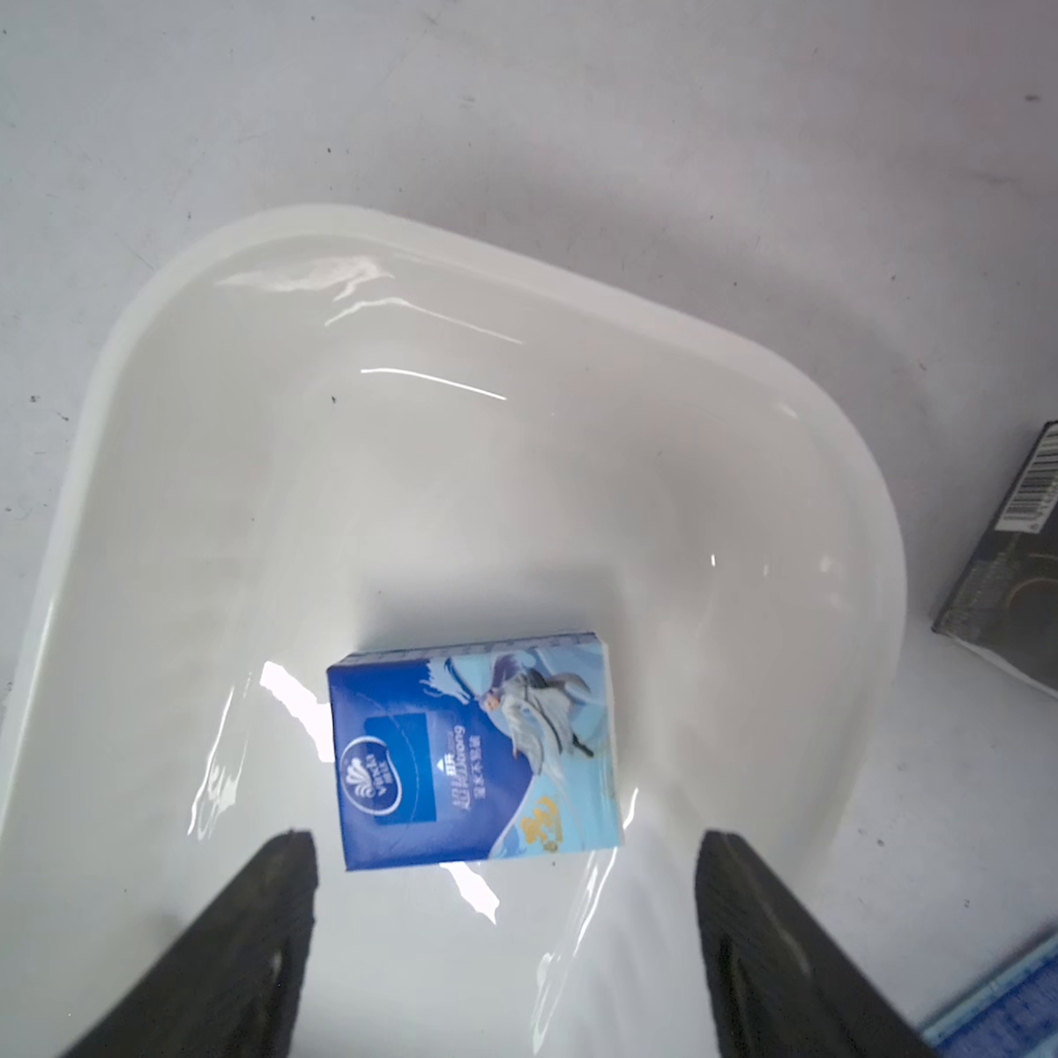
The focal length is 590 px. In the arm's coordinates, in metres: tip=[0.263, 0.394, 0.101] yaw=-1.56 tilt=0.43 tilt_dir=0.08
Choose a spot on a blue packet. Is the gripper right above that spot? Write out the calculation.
Blue packet: at (475, 750)
Spot straight below the gripper: (517, 748)
Gap right in the picture ≈ -0.010 m
Gap up in the picture ≈ 0.000 m
Picture right, in the arm's axes = (cos(yaw), sin(yaw)) = (cos(-1.56), sin(-1.56)) = (0.011, -1.000)
Picture up, in the arm's axes = (-sin(yaw), cos(yaw)) = (1.000, 0.011)
Move = gap right * picture right + gap up * picture up = -0.010 * (0.011, -1.000) + 0.000 * (1.000, 0.011) = (0.000, 0.010) m
Goal = tip + move = (0.263, 0.394) + (0.000, 0.010) = (0.263, 0.404) m
Distance to move = sqrt(0.000^2 + 0.010^2) = 0.010 m
Lined up (within 0.02 m)? 0.010 < 0.02, so yes
